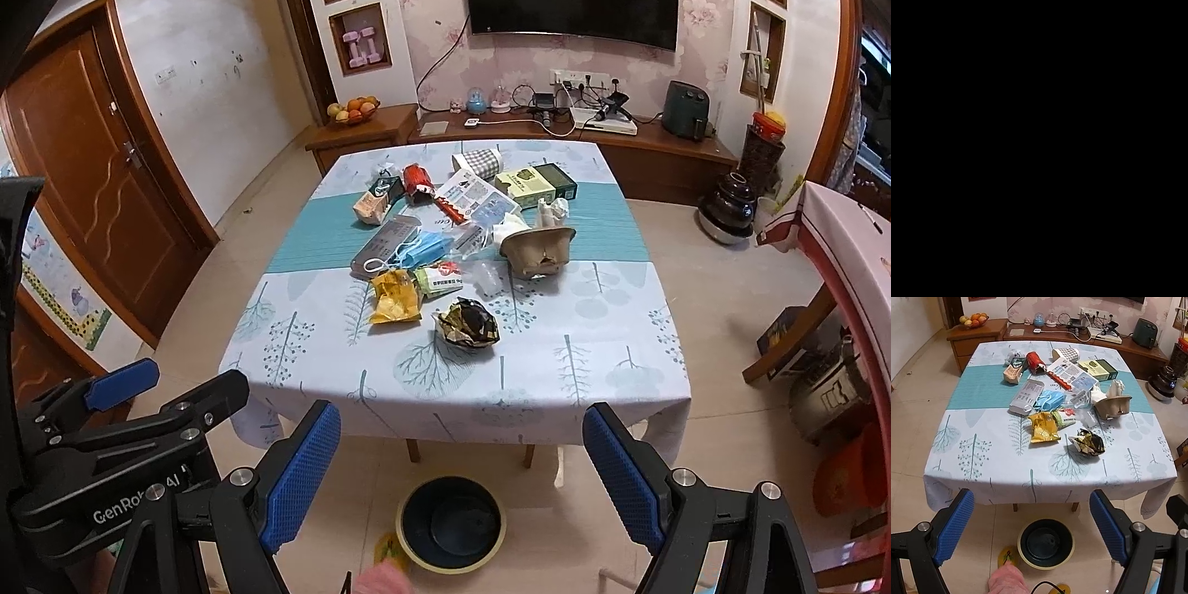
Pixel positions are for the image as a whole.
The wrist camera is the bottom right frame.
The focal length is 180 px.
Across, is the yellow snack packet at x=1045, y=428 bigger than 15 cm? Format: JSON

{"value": false}

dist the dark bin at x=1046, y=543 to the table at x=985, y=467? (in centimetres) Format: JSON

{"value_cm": 65.6}

